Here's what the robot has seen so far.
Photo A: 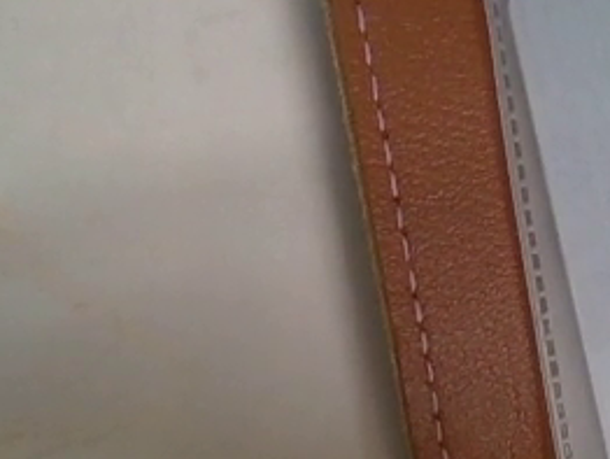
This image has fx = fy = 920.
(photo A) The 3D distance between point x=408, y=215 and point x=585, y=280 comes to 1.9cm.
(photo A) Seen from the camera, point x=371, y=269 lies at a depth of 9.0cm.
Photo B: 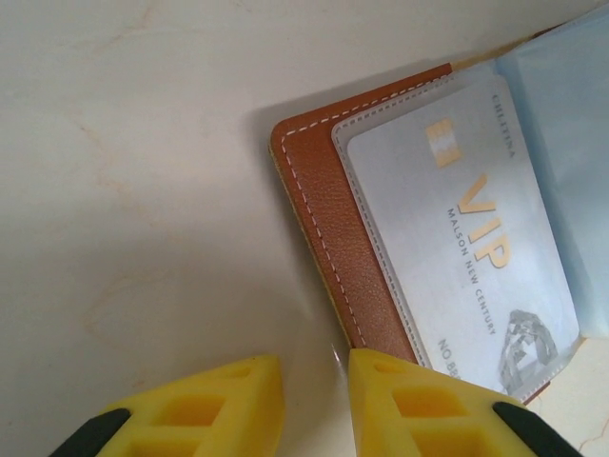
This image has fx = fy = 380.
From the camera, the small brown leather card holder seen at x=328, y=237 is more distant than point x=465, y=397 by 2.4cm.
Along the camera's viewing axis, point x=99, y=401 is 7.7cm out.
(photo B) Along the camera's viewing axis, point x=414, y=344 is 9.7cm out.
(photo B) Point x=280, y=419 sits 9.0cm from the camera.
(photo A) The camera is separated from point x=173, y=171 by 8.7cm.
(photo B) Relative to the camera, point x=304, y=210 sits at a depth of 8.7cm.
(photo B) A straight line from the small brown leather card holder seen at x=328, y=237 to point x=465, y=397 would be 4.3cm long.
